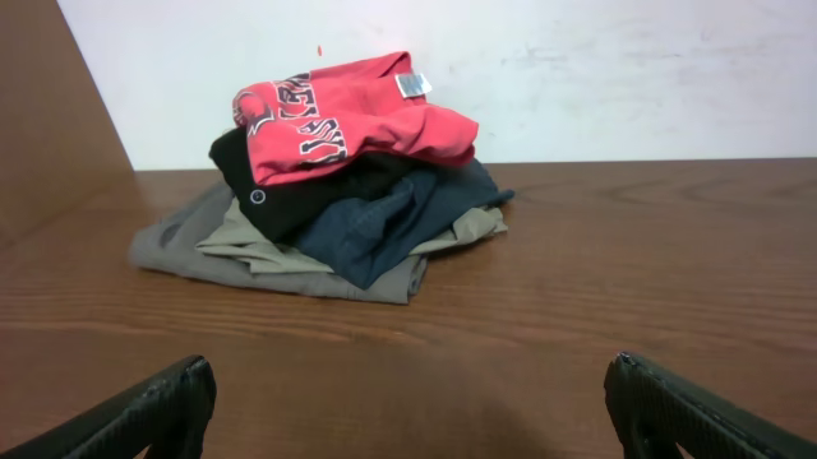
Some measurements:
<question>How far does the arm still need to advance before the fingertips are even with the black garment at pixel <282, 205>? Answer in a sentence.</question>
<answer>The approach-axis offset between the TCP and the black garment at pixel <282, 205> is 25.7 centimeters.</answer>
<question>how far from the red cloth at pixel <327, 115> are the gripper tips right now
Answer in a sentence.</question>
<answer>From the fingertips, the distance to the red cloth comes to 35.0 centimeters.</answer>
<question>Gripper needs to go left or right to reach the black garment at pixel <282, 205>? Answer in a sentence.</question>
<answer>For alignment with the black garment at pixel <282, 205>, the direction of travel is left.</answer>
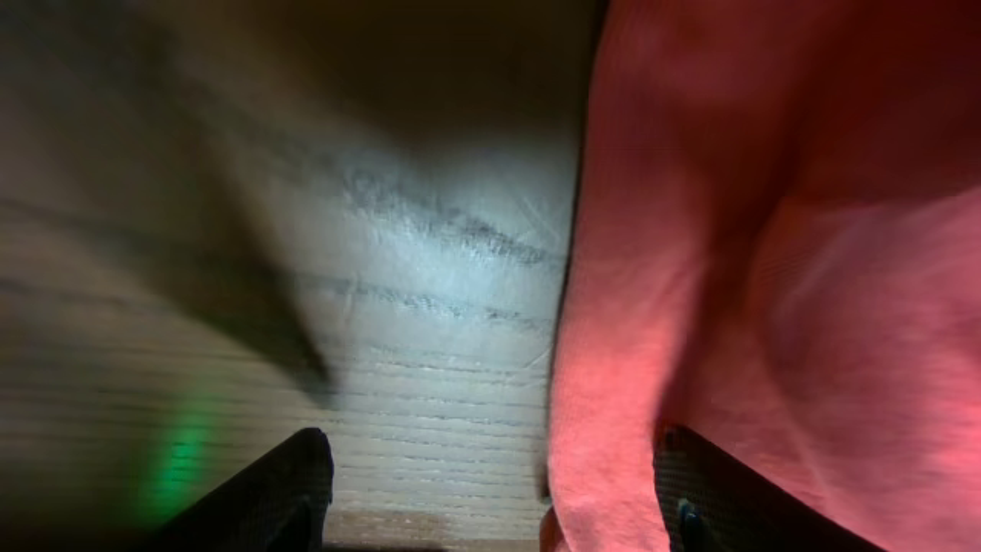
<question>how far from the red cloth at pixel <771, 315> are the gripper tips right now
Answer in a sentence.</question>
<answer>From the fingertips, the distance to the red cloth comes to 5.6 centimeters.</answer>
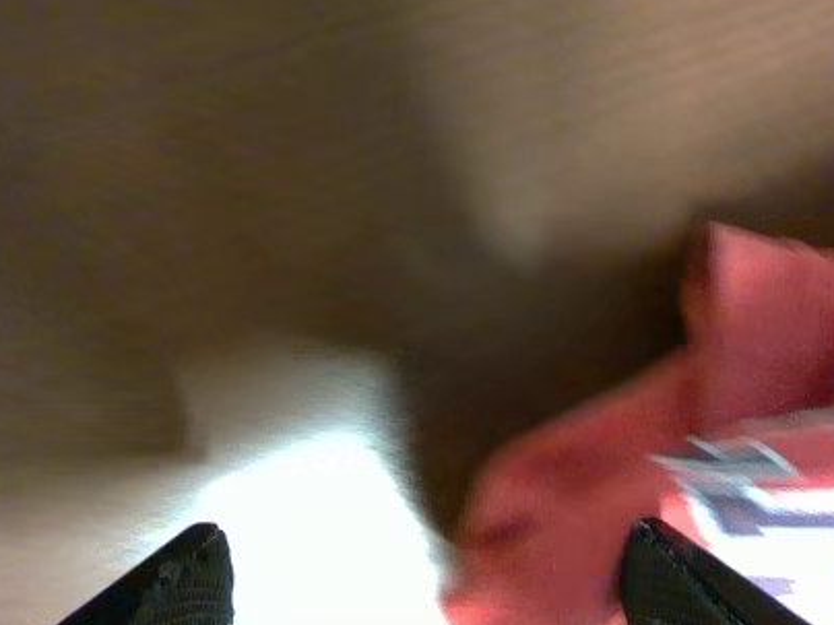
<question>how far from the red cloth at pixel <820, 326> are the gripper tips right now
Answer in a sentence.</question>
<answer>From the fingertips, the distance to the red cloth comes to 8.1 centimeters.</answer>
